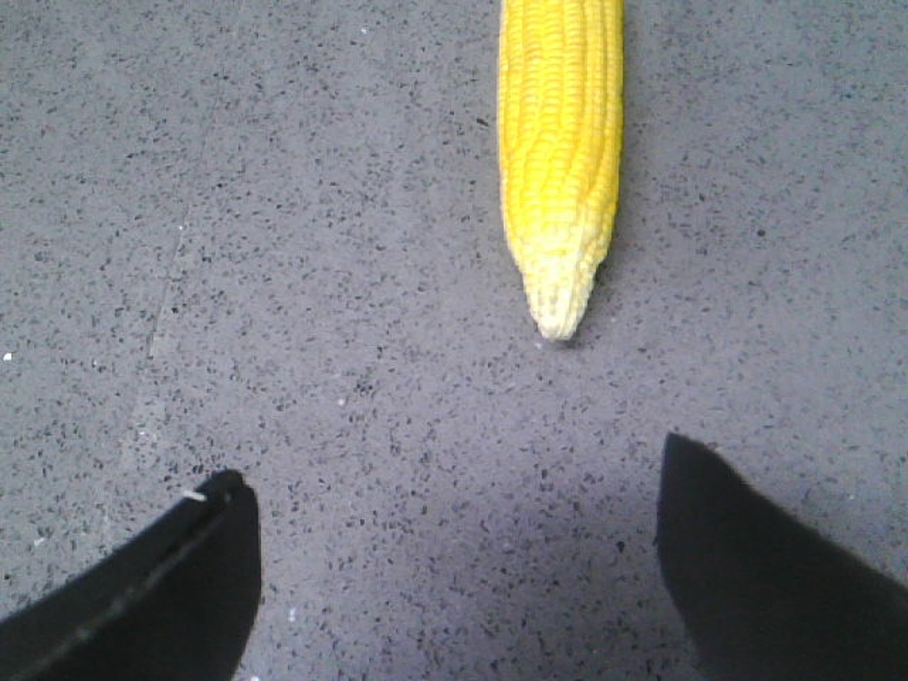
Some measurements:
Forward gap along the gripper's axis between gripper tips and the corn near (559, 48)? Tell me briefly. 19.4cm.
How far should you strafe to line up with the corn? Tell me briefly. Roughly 3.8cm to the right.
image from the wrist: is it up or down to get on the corn
Tell me briefly. Nudge it up.
